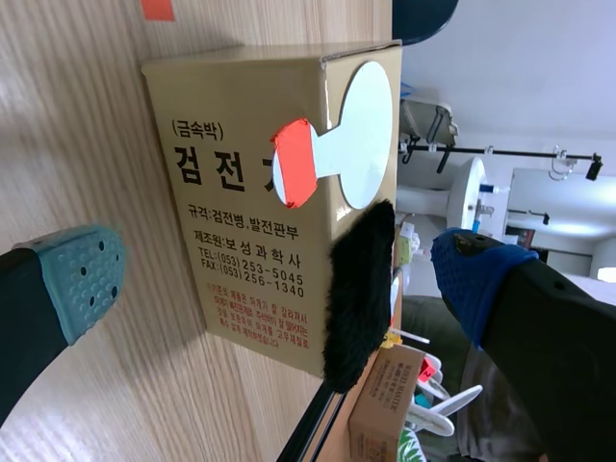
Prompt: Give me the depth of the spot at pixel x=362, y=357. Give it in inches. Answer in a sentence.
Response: Looking through the camera, the spot at pixel x=362, y=357 is about 8.4 in away.

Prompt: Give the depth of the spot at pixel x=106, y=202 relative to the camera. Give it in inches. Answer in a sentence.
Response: The depth of the spot at pixel x=106, y=202 is 7.1 in.

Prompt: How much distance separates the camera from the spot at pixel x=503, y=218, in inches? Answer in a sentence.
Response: The camera sees the spot at pixel x=503, y=218 at a depth of 89.2 in.

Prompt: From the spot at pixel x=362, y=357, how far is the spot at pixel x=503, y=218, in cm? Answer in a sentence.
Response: The estimated distance from the spot at pixel x=503, y=218 to the spot at pixel x=362, y=357 is 234.4 cm.

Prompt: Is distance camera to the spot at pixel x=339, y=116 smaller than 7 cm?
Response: No

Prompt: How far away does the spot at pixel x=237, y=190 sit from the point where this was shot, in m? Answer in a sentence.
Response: From the viewpoint of this photo, the spot at pixel x=237, y=190 is 0.185 m away.

